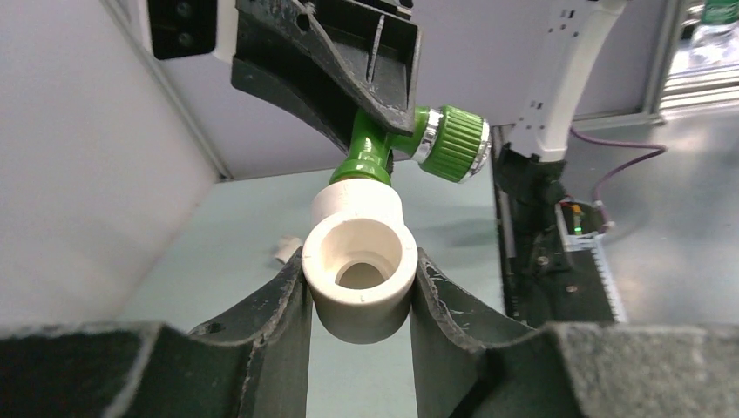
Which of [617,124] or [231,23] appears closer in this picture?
[231,23]

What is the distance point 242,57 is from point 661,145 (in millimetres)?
739

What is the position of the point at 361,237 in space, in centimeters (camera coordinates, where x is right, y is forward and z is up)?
(-0.4, 12.1, -0.9)

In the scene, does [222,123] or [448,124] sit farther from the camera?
[222,123]

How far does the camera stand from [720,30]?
0.807m

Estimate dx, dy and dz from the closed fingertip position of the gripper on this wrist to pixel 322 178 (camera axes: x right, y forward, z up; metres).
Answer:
(-0.115, 0.731, 0.091)

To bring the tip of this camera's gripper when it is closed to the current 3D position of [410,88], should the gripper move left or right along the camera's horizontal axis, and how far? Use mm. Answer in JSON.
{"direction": "right", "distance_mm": 21}

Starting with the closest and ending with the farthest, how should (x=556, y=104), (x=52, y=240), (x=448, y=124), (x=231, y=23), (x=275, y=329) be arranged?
(x=275, y=329), (x=448, y=124), (x=231, y=23), (x=556, y=104), (x=52, y=240)

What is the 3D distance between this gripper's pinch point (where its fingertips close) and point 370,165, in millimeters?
36

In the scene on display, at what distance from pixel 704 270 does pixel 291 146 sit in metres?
0.840

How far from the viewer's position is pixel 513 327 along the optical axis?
72 millimetres

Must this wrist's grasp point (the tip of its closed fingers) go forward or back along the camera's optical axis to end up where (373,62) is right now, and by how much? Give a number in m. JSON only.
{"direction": "forward", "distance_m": 0.041}

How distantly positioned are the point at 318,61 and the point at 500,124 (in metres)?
0.733

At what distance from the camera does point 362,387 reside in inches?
19.05

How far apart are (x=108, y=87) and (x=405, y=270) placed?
0.897 m

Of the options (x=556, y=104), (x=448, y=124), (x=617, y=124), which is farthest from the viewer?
(x=617, y=124)

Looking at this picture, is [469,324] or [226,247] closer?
[469,324]

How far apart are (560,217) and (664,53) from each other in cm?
38.1

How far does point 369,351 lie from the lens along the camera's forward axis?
52.0cm

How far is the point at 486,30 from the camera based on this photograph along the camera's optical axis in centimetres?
71.2

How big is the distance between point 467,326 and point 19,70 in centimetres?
84.5

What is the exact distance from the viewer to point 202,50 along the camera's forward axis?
23.7 centimetres

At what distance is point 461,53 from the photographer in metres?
0.749

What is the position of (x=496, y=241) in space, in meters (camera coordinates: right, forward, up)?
(0.201, 0.606, -0.051)

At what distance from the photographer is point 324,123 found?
0.204m

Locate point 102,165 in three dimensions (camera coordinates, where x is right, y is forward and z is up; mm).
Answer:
(-534, 735, 88)

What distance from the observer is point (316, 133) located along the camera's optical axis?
93.0 cm
